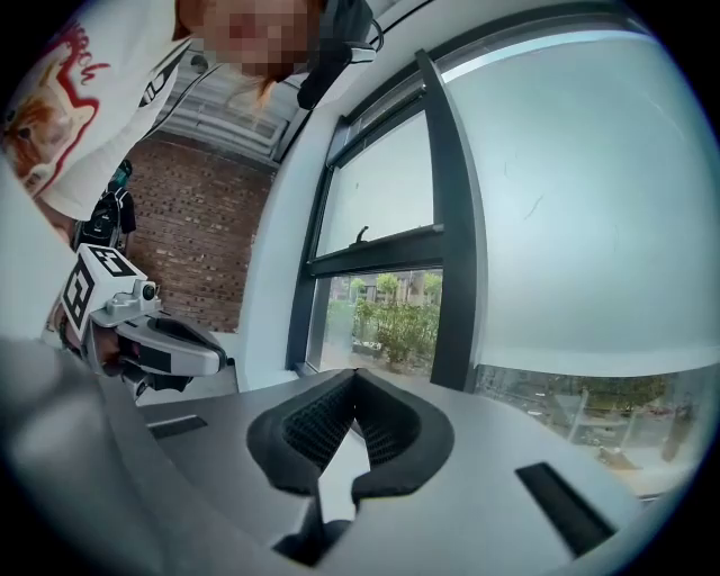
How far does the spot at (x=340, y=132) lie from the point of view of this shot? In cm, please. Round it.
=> 123 centimeters
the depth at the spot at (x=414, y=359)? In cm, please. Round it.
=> 49 centimeters
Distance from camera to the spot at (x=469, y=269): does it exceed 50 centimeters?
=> No
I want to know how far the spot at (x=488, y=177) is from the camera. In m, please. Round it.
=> 0.39 meters
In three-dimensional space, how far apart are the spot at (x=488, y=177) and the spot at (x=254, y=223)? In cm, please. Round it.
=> 221 centimeters
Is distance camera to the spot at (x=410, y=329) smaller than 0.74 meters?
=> Yes
